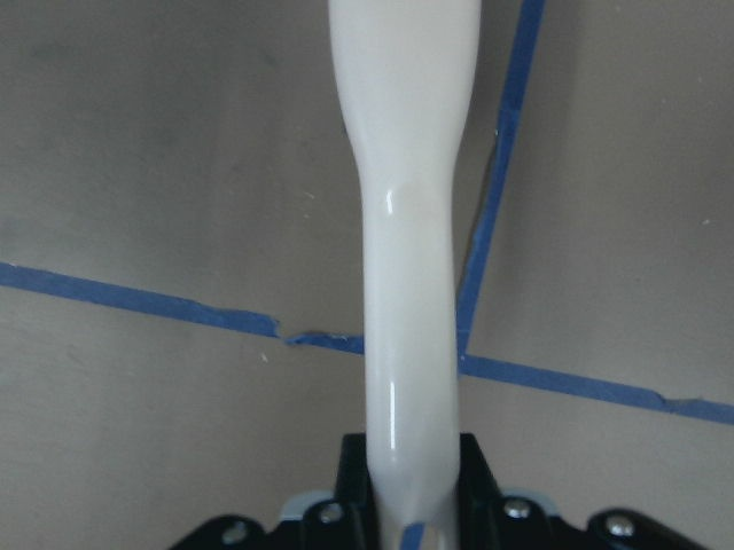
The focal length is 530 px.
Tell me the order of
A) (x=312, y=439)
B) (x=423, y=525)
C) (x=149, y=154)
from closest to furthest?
(x=423, y=525) < (x=149, y=154) < (x=312, y=439)

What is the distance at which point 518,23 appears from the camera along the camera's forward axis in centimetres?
23.0

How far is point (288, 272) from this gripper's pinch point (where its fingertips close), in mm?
112

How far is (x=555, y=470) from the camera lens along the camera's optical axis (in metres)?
0.262

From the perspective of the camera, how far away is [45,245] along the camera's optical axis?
23.1 cm

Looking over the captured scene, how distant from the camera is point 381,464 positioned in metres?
0.129

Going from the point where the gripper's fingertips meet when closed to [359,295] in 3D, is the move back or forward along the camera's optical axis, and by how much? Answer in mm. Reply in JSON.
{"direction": "forward", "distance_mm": 84}

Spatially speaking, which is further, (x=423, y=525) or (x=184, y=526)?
(x=184, y=526)

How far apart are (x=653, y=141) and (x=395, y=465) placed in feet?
0.656

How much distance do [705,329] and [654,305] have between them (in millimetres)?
30

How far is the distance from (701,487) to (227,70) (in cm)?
30.6

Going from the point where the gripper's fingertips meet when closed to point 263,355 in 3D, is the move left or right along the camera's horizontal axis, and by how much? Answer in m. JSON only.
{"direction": "left", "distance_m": 0.062}

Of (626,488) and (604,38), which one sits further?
(626,488)

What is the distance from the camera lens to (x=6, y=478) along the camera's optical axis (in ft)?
0.799

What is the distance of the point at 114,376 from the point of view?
24.1 centimetres

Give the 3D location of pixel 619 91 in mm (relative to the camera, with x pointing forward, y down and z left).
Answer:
(239, -82, -111)

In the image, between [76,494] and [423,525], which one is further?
[76,494]

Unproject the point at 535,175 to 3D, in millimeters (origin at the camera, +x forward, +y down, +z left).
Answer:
(241, -43, -73)

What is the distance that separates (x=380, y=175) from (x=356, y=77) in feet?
0.084

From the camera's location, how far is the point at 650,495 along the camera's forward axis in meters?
0.268

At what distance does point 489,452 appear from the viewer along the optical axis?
0.847 feet

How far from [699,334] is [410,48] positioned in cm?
21.5

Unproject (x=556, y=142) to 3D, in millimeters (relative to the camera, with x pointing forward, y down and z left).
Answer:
(239, -58, -83)

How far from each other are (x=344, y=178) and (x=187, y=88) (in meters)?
0.077

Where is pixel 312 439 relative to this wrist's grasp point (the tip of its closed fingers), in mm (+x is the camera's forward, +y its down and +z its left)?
(92, 20, 40)

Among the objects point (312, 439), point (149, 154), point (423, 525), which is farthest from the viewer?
point (312, 439)

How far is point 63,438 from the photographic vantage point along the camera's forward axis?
24.3cm
